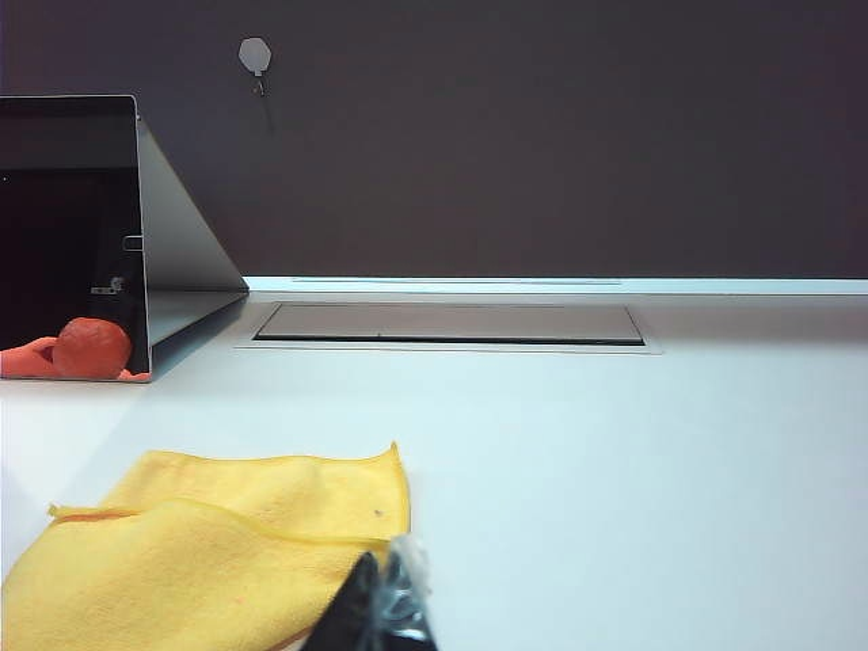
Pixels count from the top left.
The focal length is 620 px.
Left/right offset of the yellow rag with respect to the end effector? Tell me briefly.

Close to 0.110 m left.

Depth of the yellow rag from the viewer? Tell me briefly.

It's about 0.305 m away.

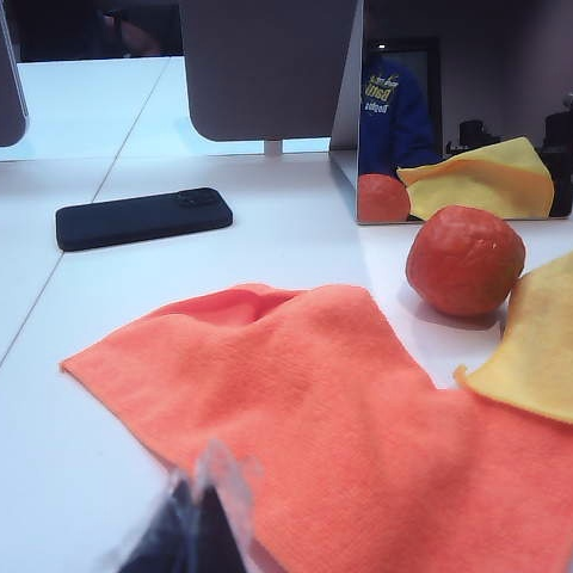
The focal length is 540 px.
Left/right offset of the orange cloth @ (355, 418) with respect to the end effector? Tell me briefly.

Close to 0.056 m right.

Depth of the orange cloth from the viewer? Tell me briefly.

It's about 0.241 m away.

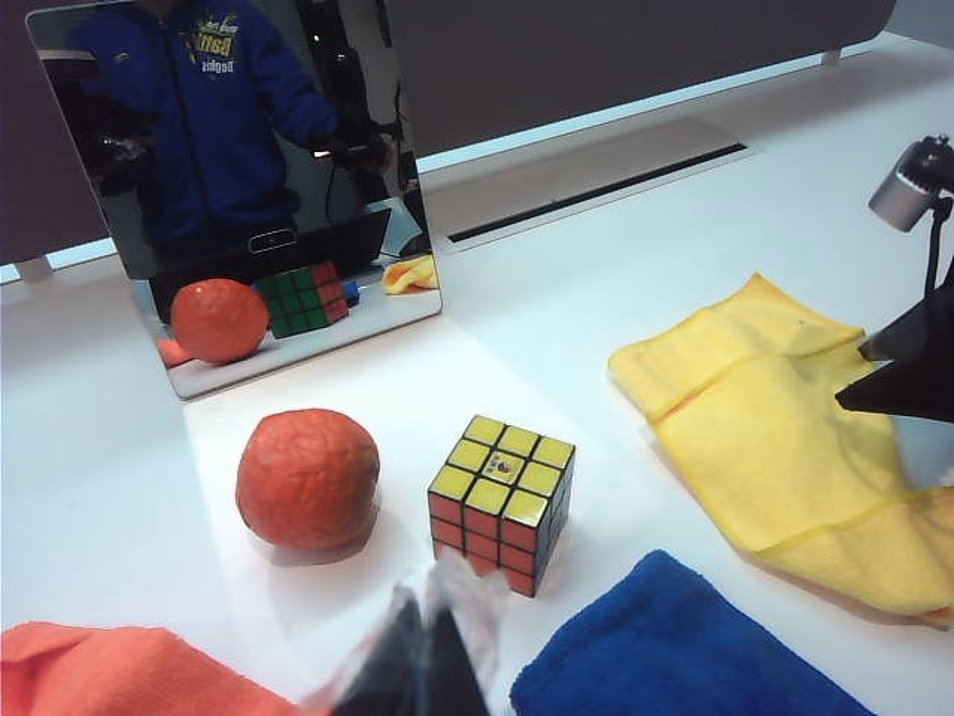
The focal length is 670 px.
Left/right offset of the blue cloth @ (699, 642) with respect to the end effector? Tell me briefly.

Close to 0.101 m right.

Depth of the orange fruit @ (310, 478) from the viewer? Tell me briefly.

It's about 0.318 m away.

